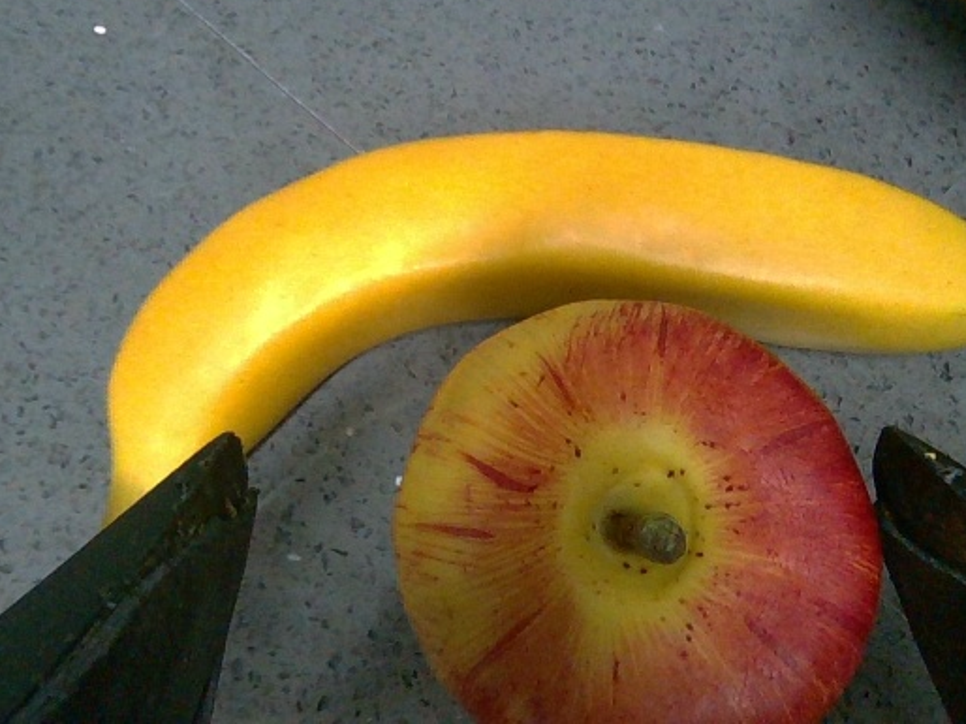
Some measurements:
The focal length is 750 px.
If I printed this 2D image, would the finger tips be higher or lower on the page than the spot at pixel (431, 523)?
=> Higher
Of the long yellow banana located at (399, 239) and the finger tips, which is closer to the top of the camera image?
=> The long yellow banana located at (399, 239)
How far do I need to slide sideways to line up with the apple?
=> Right: 1 cm
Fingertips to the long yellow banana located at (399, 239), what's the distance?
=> ~7 cm
